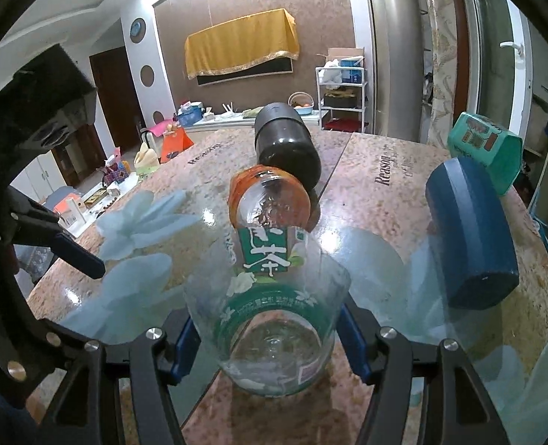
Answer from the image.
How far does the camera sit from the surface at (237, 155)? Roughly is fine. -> 38 cm
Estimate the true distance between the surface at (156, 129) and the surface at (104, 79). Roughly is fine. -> 185 cm
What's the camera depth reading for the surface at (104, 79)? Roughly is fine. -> 241 cm
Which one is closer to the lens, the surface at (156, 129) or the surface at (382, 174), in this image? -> the surface at (382, 174)
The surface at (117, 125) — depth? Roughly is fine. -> 294 cm
